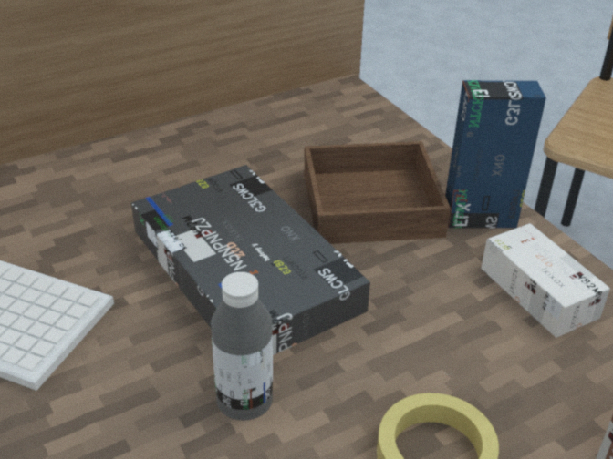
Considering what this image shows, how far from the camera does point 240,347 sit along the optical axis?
689mm

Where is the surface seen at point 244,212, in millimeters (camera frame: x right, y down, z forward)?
(-70, -19, 925)

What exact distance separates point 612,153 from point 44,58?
1236mm

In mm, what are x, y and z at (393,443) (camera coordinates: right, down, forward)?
(75, 184, 701)

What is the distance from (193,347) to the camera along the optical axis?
81.9 centimetres

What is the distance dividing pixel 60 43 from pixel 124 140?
16.1cm

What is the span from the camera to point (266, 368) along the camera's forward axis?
722mm

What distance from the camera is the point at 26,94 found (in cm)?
103.5

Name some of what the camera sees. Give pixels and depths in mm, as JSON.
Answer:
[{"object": "box", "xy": [254, 242], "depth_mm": 883}, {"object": "tray", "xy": [374, 188], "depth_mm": 1038}, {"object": "bottle", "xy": [242, 350], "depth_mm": 691}]

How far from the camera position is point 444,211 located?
94.2 centimetres

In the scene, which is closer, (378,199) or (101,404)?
(101,404)

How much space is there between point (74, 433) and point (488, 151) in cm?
52.4

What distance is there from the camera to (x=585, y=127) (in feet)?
6.049

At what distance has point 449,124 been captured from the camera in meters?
2.747

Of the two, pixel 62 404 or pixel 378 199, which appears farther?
pixel 378 199

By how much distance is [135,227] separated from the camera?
955 mm

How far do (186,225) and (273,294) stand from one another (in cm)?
14.9
